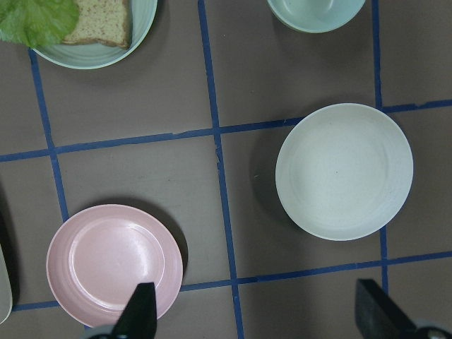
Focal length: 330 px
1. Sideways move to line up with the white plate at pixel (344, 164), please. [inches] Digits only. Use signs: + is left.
-6.3
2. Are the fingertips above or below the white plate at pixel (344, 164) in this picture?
below
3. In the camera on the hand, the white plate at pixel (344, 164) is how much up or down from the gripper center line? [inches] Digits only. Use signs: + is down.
-1.2
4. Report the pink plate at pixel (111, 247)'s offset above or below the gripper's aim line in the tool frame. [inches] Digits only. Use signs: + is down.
3.9
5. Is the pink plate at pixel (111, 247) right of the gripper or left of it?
left
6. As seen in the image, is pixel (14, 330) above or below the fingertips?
below
